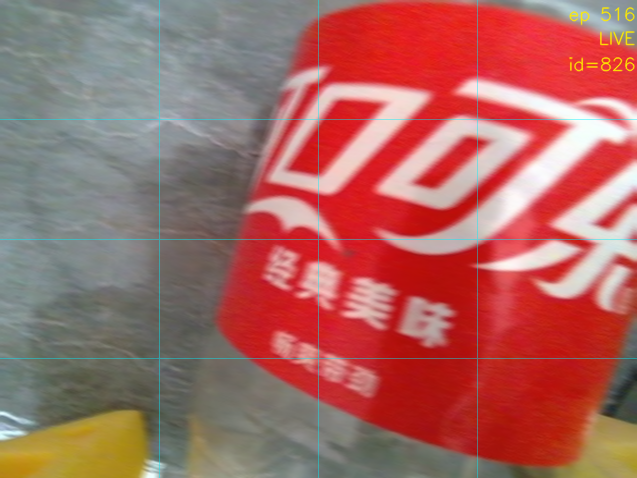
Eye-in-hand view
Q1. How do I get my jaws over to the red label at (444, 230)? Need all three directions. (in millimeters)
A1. 14mm to the right; 53mm up; 21mm back.

